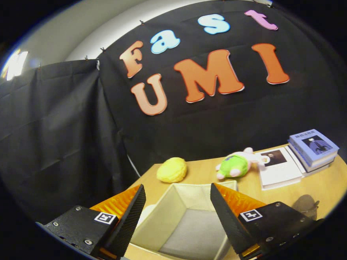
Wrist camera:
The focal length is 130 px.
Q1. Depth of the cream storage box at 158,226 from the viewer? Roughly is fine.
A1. 0.24 meters

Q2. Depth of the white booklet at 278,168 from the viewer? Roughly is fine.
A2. 0.35 meters

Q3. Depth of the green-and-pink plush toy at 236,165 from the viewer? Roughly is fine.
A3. 0.41 meters

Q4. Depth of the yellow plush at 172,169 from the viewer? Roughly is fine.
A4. 0.59 meters

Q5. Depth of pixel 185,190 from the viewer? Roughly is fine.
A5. 0.33 meters

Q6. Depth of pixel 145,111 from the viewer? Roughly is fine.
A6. 0.91 meters

